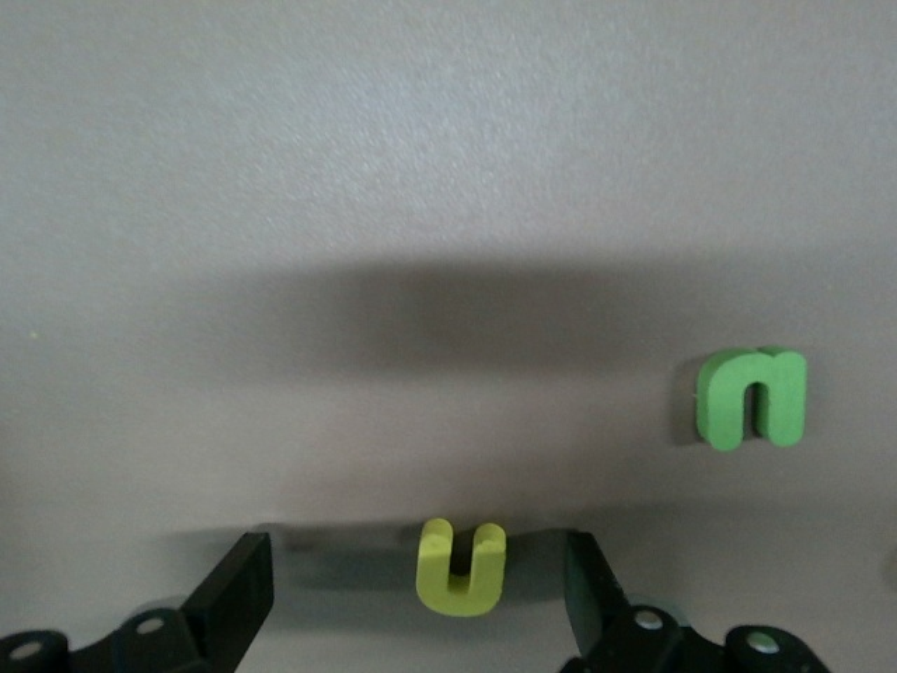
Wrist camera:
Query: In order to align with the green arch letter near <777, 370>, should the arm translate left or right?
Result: Right, no doubt.
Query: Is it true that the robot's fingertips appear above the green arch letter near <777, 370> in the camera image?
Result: No.
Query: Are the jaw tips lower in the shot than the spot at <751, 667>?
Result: No.
